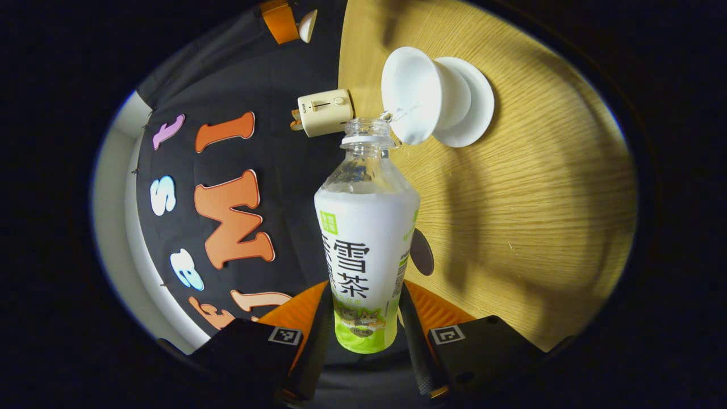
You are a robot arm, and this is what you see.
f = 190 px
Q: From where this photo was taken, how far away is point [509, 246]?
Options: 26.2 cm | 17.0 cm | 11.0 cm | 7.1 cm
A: 11.0 cm
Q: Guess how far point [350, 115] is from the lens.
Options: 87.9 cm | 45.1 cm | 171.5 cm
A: 45.1 cm
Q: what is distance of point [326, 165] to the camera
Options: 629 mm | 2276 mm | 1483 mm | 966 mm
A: 629 mm
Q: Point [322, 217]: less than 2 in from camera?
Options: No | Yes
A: No
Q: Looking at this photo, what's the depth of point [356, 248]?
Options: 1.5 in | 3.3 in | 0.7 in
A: 3.3 in
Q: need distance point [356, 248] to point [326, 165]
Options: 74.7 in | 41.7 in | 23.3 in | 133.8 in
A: 23.3 in
